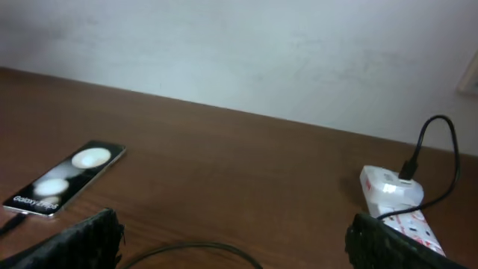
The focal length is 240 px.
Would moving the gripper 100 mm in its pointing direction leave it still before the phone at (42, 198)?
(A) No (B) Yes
B
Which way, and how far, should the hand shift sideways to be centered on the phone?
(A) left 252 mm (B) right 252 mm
A
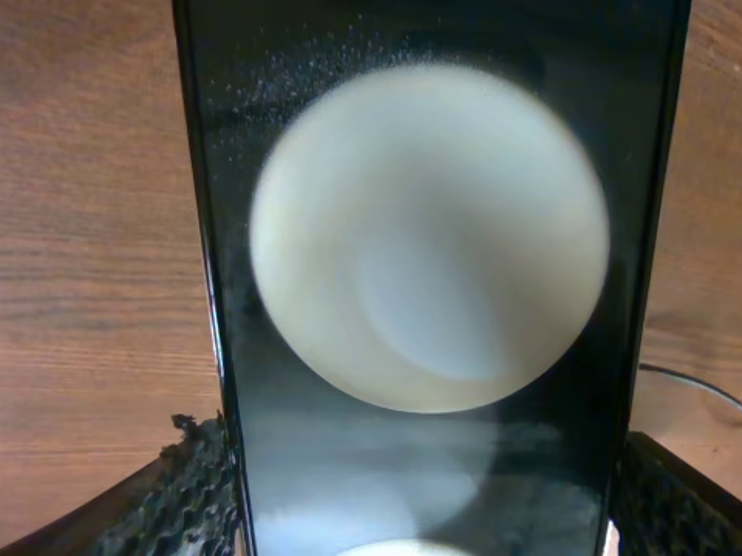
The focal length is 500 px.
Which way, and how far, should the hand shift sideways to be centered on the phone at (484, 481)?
right 10 mm
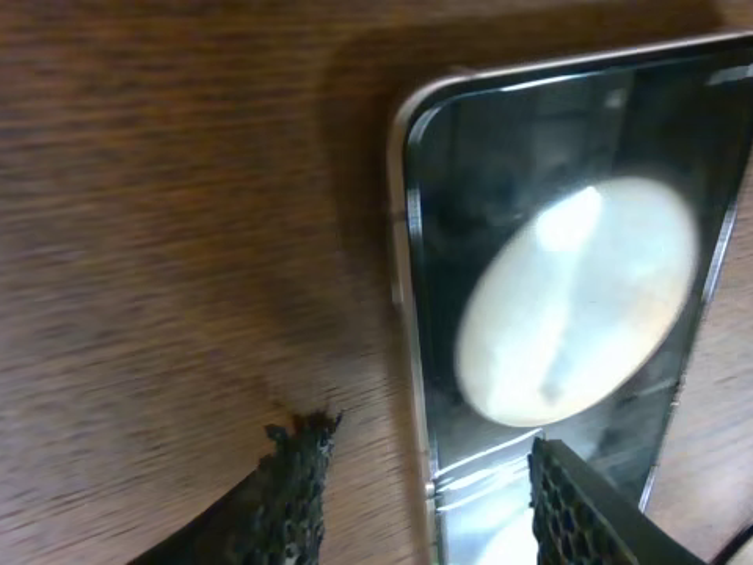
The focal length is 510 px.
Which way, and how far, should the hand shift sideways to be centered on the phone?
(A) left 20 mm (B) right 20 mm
B
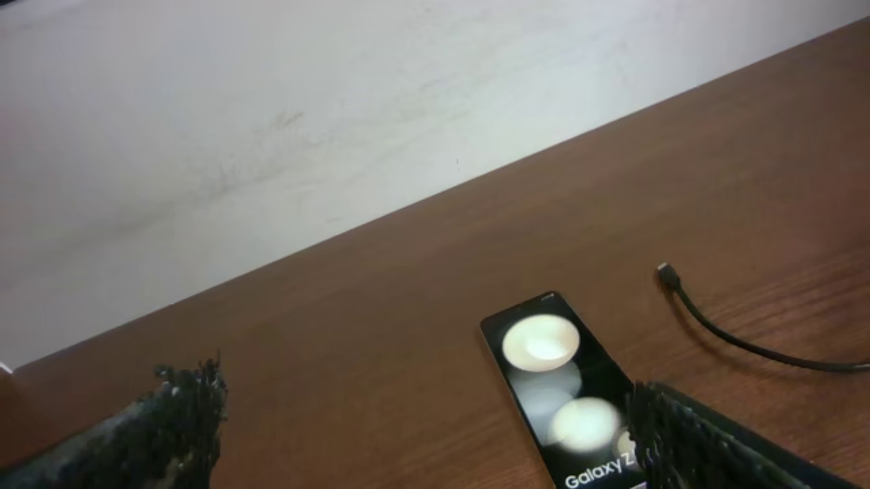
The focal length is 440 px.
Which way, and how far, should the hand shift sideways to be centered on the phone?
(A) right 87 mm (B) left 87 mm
A
